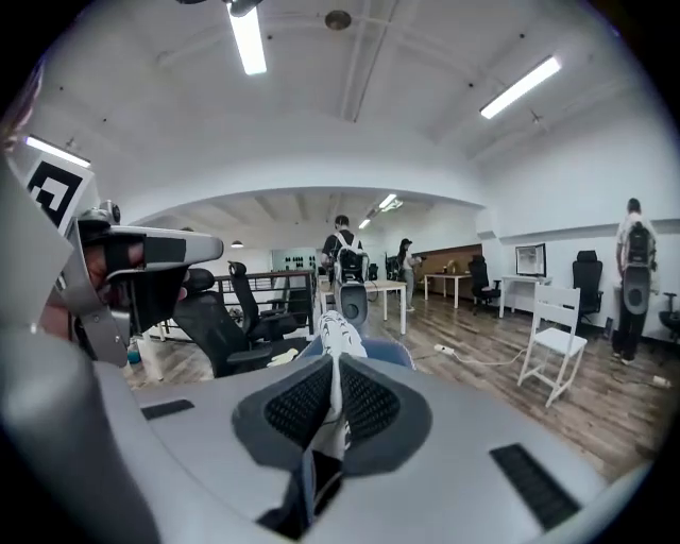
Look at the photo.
| camera-to-spot at x=345, y=142 distance | 1.9 m. |
| distance to the spot at x=255, y=239 minus distance to the spot at x=226, y=354 | 4.7 m. |
| camera range to the spot at x=227, y=170 | 1.7 m. |
| measured depth of the spot at x=304, y=330 | 2.1 m. |
| the spot at x=387, y=198 or the spot at x=241, y=298 farther away | The spot at x=387, y=198. |
| the spot at x=226, y=354 to the spot at x=387, y=198 dist | 4.4 m. |
